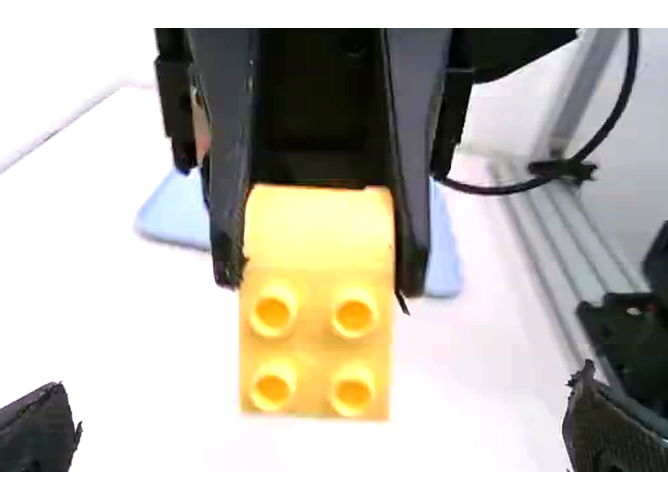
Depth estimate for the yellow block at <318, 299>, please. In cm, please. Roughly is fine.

Roughly 10 centimetres.

